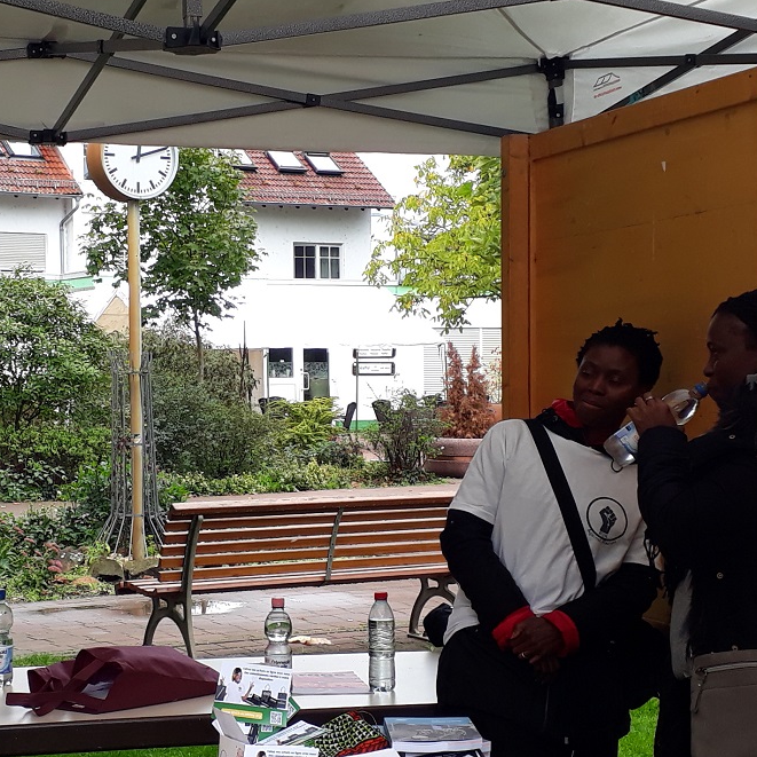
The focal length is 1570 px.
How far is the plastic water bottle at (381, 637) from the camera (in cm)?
423.4
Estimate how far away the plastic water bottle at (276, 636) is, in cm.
355.7
